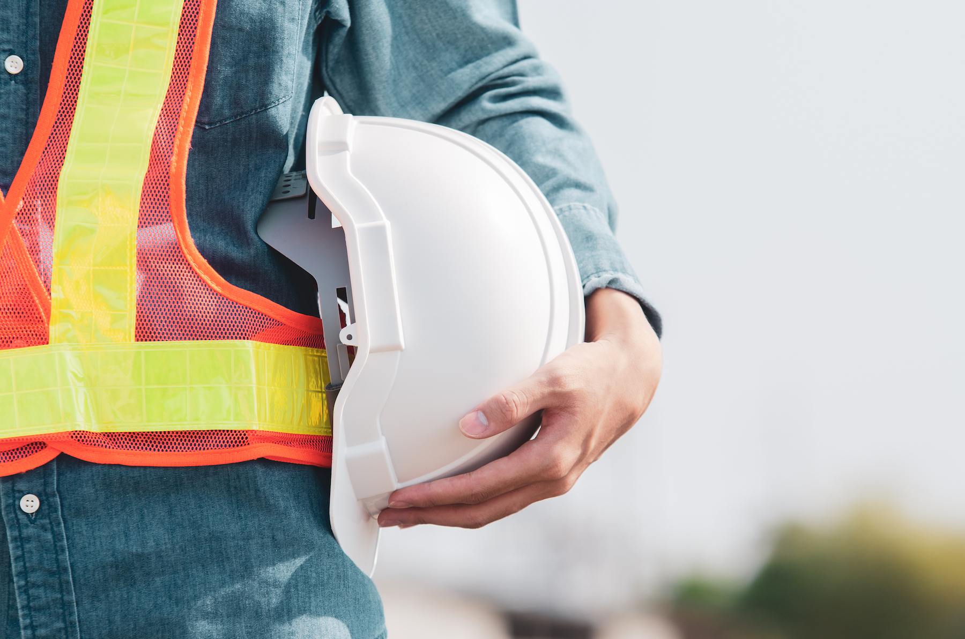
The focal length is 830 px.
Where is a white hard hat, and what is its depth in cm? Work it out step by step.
Pixel: (420, 297)
Edges: (373, 567), (420, 124)
Size in pixels = √((420 − 373)² + (567 − 124)²) = 445 px
True size ≈ 26.0 cm
Depth = focal length × true size ÷ size in pixels = 830 × 26.0 ÷ 445 = 48.5 cm
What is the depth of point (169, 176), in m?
0.441
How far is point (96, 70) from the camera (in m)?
0.441
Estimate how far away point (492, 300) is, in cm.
48.4
